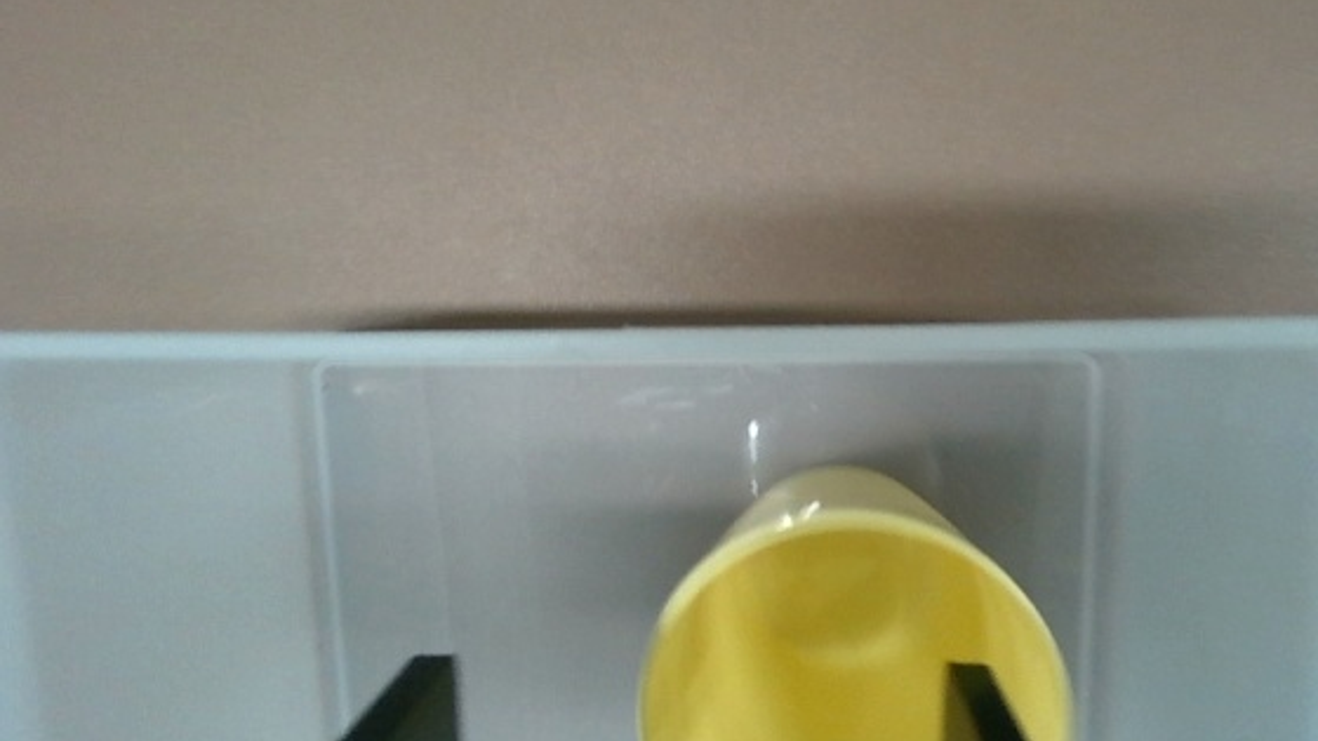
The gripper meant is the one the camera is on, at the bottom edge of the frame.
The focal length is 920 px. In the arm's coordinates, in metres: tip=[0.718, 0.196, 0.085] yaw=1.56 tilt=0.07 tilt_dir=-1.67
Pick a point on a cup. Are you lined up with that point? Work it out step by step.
Cup: at (791, 685)
Going straight down, the gripper lands at: (740, 593)
Error right in the picture: about 0.013 m
Error up in the picture: about -0.023 m
Picture right, in the arm's axes = (cos(yaw), sin(yaw)) = (cos(1.56), sin(1.56)) = (0.011, 1.000)
Picture up, in the arm's axes = (-sin(yaw), cos(yaw)) = (-1.000, 0.011)
Move = error right * picture right + error up * picture up = 0.013 * (0.011, 1.000) + (-0.023) * (-1.000, 0.011) = (0.023, 0.013) m
New position = tip + move = (0.718, 0.196) + (0.023, 0.013) = (0.741, 0.209) m
Distance to move = sqrt(0.023^2 + 0.013^2) = 0.026 m
Lined up (within 0.02 m)? 0.026 >= 0.02, so no
